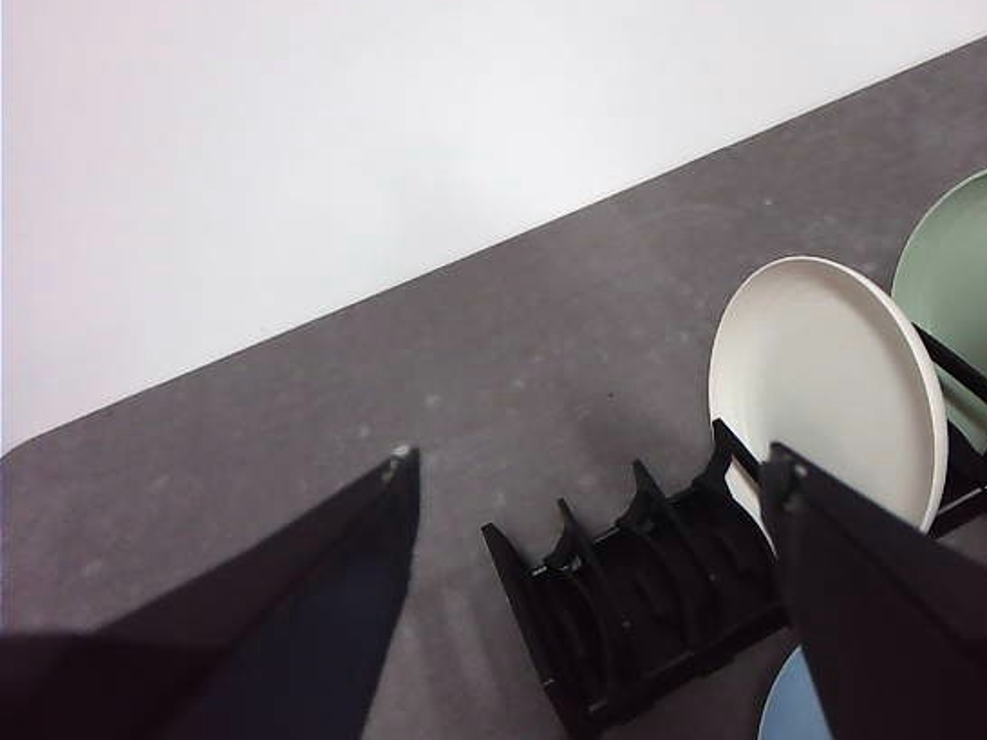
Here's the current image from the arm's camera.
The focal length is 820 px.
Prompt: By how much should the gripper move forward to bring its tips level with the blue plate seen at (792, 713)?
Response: 249 millimetres or so.

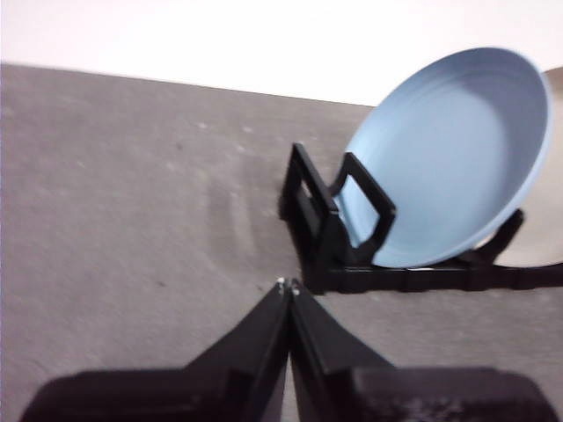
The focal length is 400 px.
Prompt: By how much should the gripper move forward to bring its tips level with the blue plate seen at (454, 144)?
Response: 231 millimetres or so.

